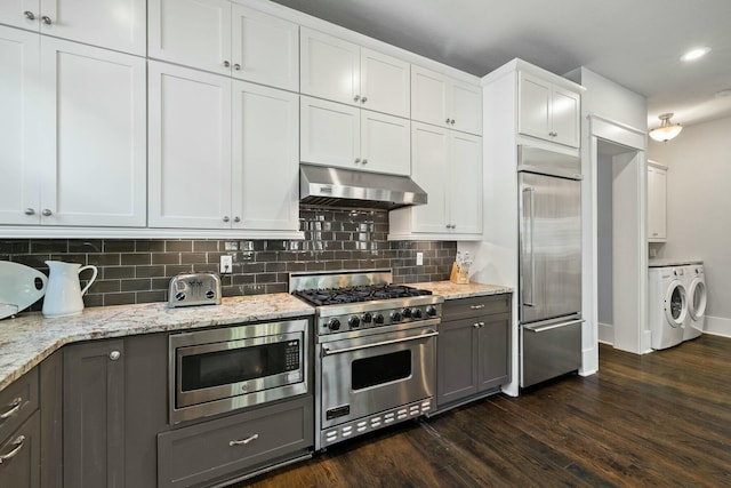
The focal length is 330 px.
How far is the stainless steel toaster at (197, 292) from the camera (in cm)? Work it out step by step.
Edge pixels: (168, 291), (221, 288)
Physical size ≈ 31.0 cm
Size in the image = sqrt((221 - 168)^2 + (291 - 288)^2) = 53 px
Depth = focal length * physical size / size in the image = 330 * 31.0 / 53 = 193.0 cm
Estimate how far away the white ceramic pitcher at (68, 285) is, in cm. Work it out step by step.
Edge pixels: (56, 260), (56, 317)
Physical size ≈ 29.8 cm
Size in the image = 317 - 260 = 57 px
Depth = focal length * physical size / size in the image = 330 * 29.8 / 57 = 172.5 cm
